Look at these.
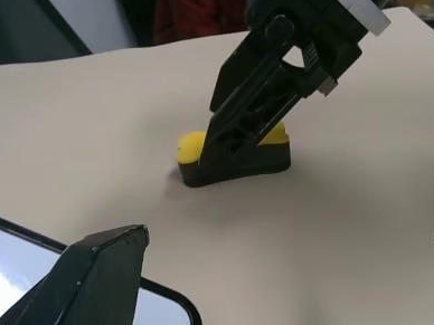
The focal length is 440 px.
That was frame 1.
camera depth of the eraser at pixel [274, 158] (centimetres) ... 26.5
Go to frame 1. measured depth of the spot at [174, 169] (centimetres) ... 29.4
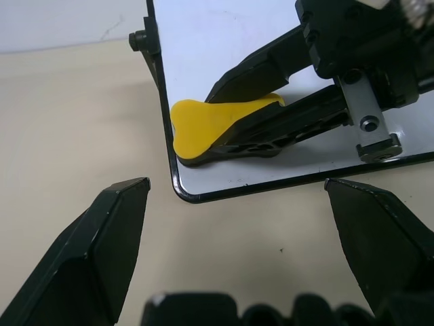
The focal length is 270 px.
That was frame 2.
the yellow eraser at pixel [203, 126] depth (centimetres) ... 14.9
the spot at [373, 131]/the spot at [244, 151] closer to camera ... spot at [373, 131]
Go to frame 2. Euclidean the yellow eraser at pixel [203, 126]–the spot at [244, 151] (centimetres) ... 2.7
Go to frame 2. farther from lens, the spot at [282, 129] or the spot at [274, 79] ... spot at [274, 79]
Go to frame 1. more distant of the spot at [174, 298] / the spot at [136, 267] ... spot at [174, 298]
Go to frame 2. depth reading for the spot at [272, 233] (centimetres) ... 13.8
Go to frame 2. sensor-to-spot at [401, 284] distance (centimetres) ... 6.5
